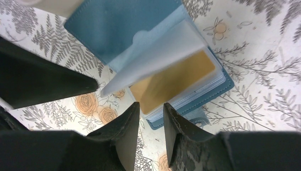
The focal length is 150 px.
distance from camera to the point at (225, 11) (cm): 14.7
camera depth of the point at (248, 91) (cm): 14.9
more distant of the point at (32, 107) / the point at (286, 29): point at (32, 107)
